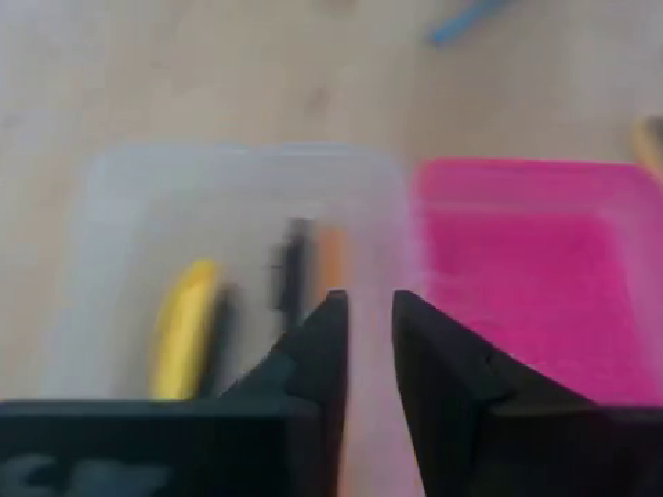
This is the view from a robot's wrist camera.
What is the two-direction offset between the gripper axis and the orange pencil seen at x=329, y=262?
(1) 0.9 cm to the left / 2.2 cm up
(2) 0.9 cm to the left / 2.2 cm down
(2)
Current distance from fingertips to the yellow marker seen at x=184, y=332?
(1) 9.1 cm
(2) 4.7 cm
(1)
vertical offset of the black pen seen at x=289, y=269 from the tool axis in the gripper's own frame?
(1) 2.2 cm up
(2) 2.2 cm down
(2)
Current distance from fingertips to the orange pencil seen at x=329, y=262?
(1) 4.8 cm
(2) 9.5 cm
(2)
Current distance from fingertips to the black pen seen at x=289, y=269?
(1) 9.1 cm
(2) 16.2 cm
(1)
